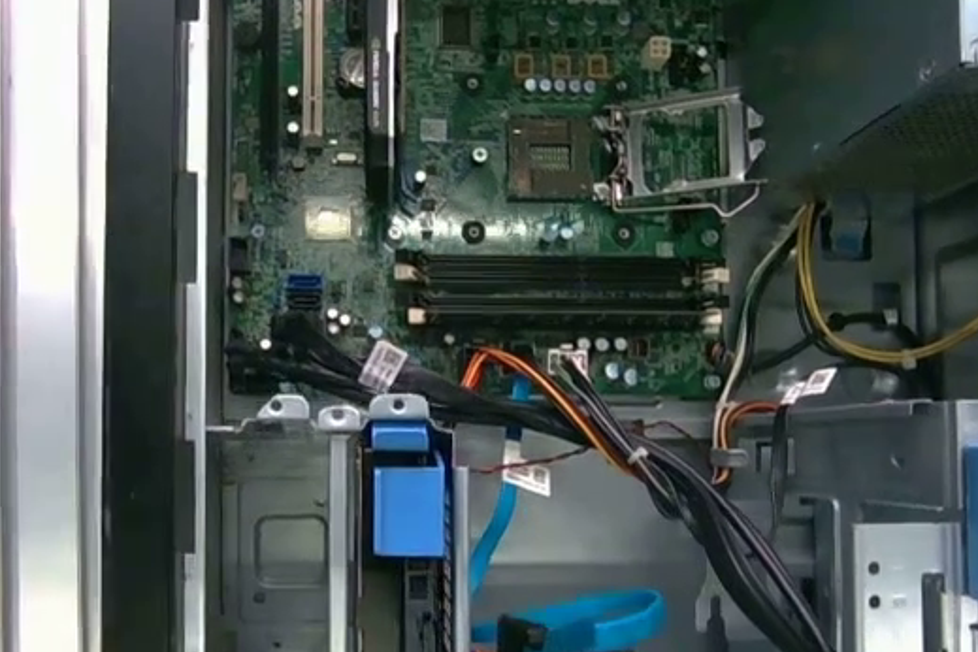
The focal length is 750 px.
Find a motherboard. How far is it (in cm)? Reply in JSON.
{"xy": [426, 185], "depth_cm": 36.6}
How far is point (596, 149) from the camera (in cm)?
37.0
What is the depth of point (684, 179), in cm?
35.5
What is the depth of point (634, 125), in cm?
36.7
